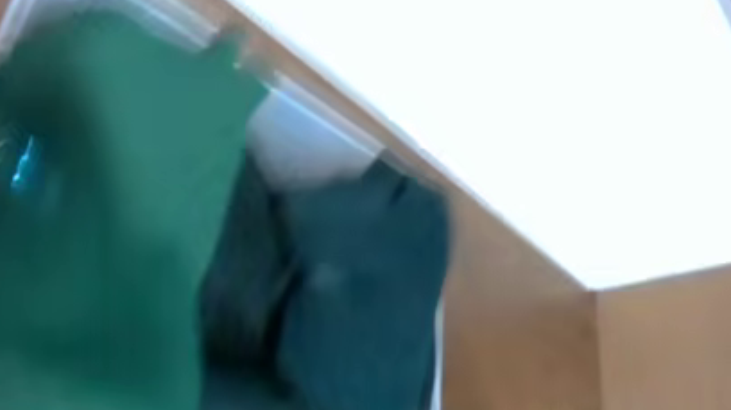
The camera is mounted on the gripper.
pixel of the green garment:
column 70, row 242
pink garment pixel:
no pink garment in view
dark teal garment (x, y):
column 355, row 314
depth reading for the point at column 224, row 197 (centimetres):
34.1
